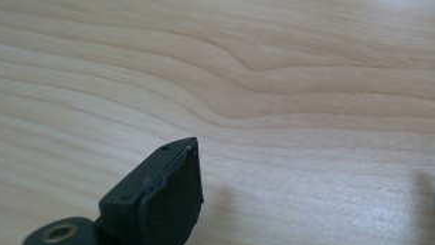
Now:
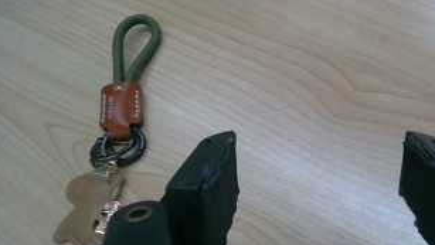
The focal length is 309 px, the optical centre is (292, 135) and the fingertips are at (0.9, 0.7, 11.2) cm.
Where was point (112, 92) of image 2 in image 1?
out of view
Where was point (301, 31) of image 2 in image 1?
[163, 7]
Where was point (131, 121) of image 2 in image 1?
out of view
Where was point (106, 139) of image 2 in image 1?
out of view
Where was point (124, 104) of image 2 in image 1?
out of view
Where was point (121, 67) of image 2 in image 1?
out of view
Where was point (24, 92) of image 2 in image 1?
out of view
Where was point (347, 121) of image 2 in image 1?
[245, 117]
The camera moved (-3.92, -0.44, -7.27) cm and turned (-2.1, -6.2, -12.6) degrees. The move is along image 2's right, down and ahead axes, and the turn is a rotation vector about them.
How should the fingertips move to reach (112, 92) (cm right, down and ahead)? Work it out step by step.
Same point in image 1: out of view, so can't triangulate
Estimated depth ≈ 20.2 cm
Right of the camera = (x − centre x) × depth ÷ focal length = (112 − 292) × 20.2 ÷ 309 = -11.8 cm
Down from the camera = (y − centre y) × depth ÷ focal length = (92 − 135) × 20.2 ÷ 309 = -2.8 cm
Offset = (right, down, depth) − fingertips = (-11.8, -2.8, 20.2) − (0.9, 0.7, 11.2) = (-12.7, -3.5, 9.0) cm
Between the fingers? no
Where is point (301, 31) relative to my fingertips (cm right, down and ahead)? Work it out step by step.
Same point in image 1: (163, 7)
Lens distortion: small
With the camera's turn undone = (163, 7) rotated by (2.1, 6.2, 12.6) degrees = (230, -23)
Parallax in x = 230 − 301 = -71 px
Pixels from centre = 230 − 292 = -62 px
Depth = (focal length × move right − pixels from centre × move ahead) ÷ parallax = (309 × (-3.92) − (-62) × (-7.27)) ÷ (-71) = (-1211.28 − 450.74) ÷ (-71) = -1662.02 ÷ (-71) = 23.4 cm
Right of the camera = (x − centre x) × depth ÷ focal length = (301 − 292) × 23.4 ÷ 309 = 0.7 cm
Down from the camera = (y − centre y) × depth ÷ focal length = (31 − 135) × 23.4 ÷ 309 = -7.9 cm
Offset = (right, down, depth) − fingertips = (0.7, -7.9, 23.4) − (0.9, 0.7, 11.2) = (-0.2, -8.6, 12.2) cm
Between the fingers? no
